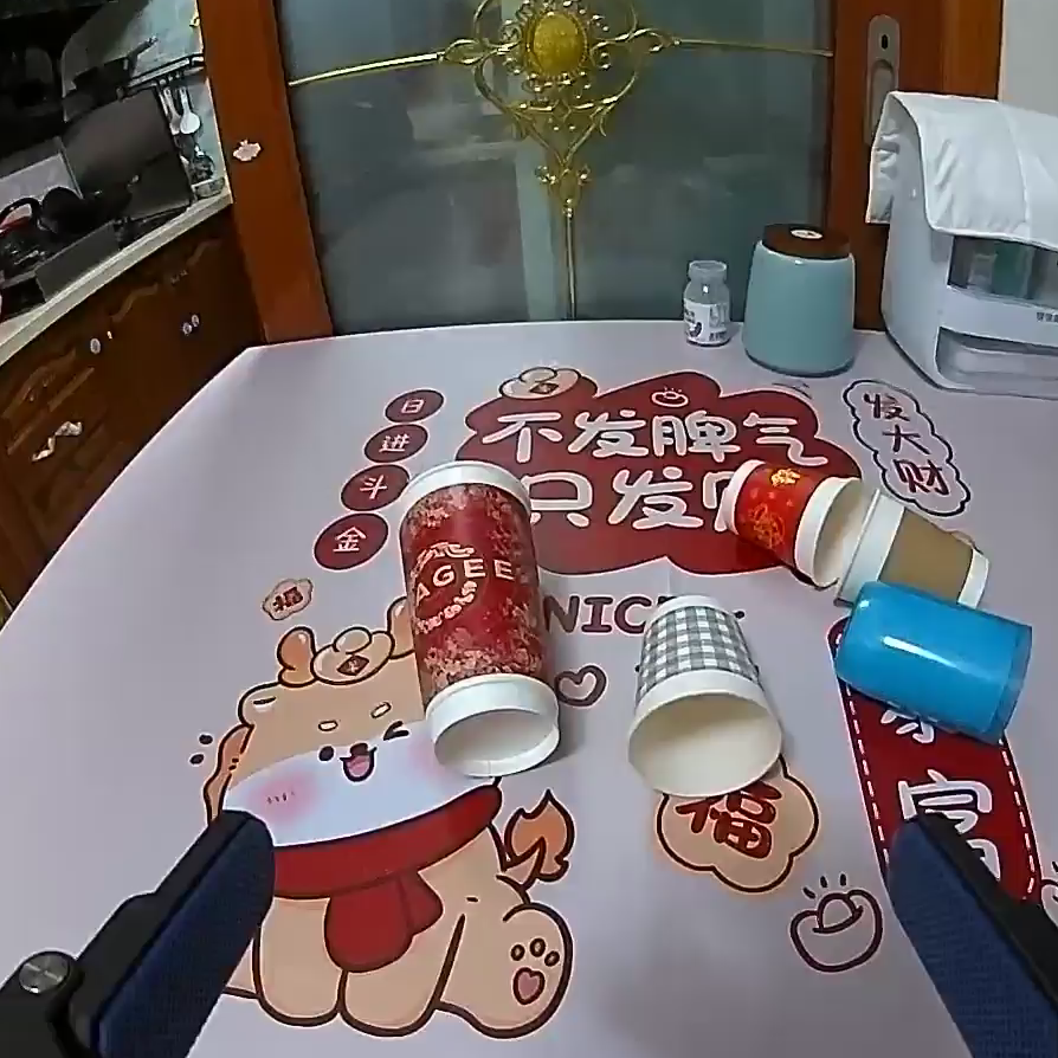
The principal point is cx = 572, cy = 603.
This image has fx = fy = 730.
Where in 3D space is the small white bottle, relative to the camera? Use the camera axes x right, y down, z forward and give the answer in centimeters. (13.6, -31.6, 69.1)
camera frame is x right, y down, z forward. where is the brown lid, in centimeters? (22.3, -35.7, 60.2)
